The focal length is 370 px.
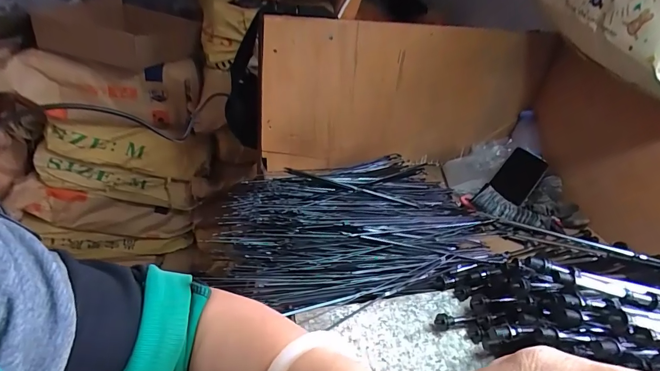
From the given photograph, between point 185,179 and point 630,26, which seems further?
point 185,179

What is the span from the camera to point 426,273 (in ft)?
1.683

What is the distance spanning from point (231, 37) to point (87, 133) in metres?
0.500

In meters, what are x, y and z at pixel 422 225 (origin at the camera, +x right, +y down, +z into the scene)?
(0.142, 0.062, 0.566)

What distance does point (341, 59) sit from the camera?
0.631m

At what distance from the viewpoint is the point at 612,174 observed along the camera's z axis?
0.643m

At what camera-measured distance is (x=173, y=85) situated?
1001 mm

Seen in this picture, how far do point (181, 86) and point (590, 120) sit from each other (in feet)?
3.158

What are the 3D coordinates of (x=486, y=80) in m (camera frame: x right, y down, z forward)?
(0.322, -0.215, 0.755)

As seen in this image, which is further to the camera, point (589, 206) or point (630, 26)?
point (589, 206)

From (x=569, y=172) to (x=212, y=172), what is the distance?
3.422 feet

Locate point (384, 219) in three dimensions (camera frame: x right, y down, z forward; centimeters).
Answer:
(8.3, 5.2, 55.6)

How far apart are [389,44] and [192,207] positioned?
0.897 meters

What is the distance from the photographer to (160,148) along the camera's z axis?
3.724ft

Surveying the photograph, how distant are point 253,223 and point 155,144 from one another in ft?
2.439

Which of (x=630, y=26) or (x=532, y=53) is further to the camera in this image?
(x=532, y=53)

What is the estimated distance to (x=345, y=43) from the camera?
0.604 m

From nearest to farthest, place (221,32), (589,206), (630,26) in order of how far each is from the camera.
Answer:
1. (630,26)
2. (589,206)
3. (221,32)

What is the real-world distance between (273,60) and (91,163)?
2.721ft

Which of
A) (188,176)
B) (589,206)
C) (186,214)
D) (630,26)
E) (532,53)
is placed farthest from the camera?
(186,214)

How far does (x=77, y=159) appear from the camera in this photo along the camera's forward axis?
1136 millimetres

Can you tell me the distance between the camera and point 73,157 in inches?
43.60

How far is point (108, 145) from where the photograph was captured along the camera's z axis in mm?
1100
